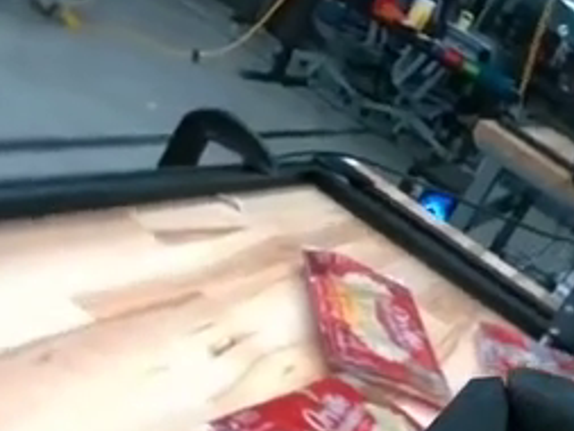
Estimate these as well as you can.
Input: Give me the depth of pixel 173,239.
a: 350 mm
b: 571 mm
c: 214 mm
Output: b
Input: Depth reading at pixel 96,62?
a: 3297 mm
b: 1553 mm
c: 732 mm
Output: a
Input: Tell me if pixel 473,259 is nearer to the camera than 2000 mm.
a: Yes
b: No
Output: a
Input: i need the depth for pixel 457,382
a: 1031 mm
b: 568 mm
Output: b
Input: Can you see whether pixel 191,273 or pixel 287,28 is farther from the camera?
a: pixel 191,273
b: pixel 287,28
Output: b
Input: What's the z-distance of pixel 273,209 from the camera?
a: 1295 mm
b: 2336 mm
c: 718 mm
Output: c
